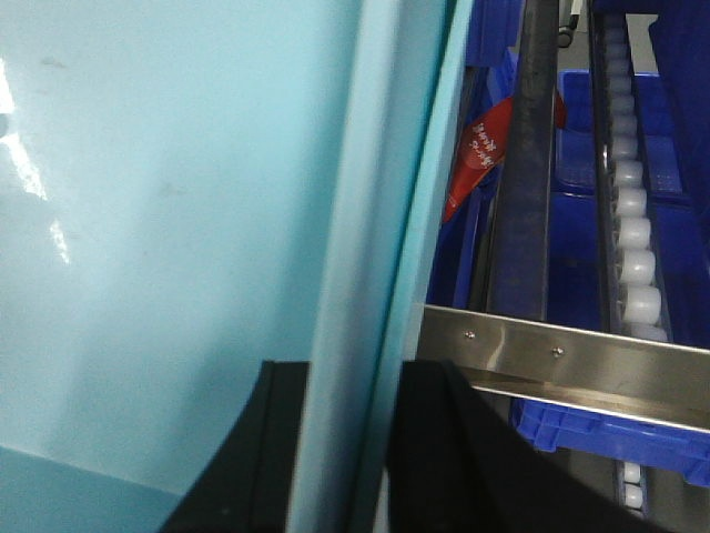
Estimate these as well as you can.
Query: Range to point (101, 414)?
1: 0.859m
2: 0.193m
3: 0.408m
Result: 2
Query: I'm checking: point (641, 129) further than 0.8m from the camera?
1: No
2: Yes
Result: 1
Query: From this vantage point, how far off is point (647, 194)?
1: 0.456m
2: 0.211m
Result: 1
